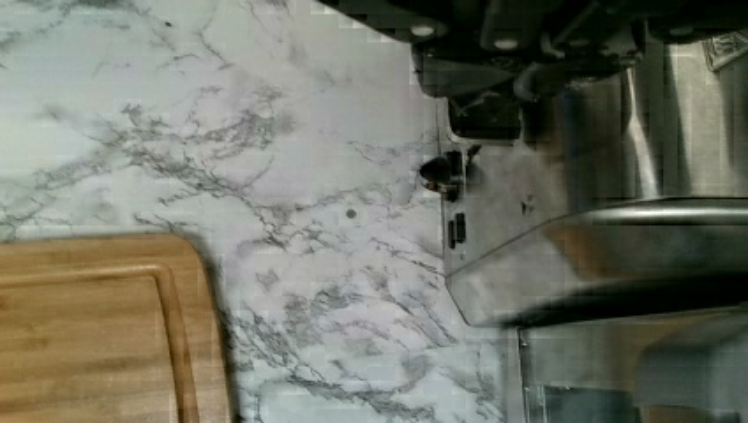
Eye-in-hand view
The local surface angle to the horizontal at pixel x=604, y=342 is 83 degrees.
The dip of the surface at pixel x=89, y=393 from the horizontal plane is 0 degrees.
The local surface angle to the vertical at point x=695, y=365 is 21 degrees.
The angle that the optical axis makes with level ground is 73 degrees.
